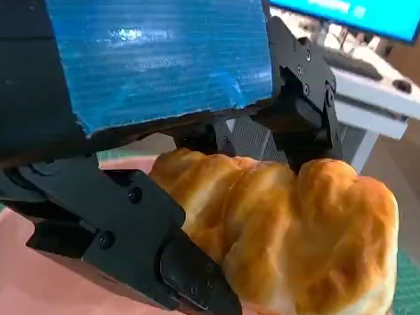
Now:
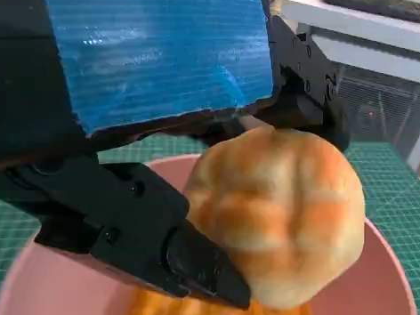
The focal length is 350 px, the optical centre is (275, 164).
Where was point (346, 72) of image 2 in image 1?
hidden
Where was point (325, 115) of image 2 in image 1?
moved
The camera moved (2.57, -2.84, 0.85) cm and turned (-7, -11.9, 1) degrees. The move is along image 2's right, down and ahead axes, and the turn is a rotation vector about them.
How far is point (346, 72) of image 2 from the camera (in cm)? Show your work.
Match in image 1: hidden, so can't triangulate
Depth ≈ 107.9 cm
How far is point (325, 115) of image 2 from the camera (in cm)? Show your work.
Match in image 1: it moved, so can't triangulate
Depth ≈ 14.0 cm
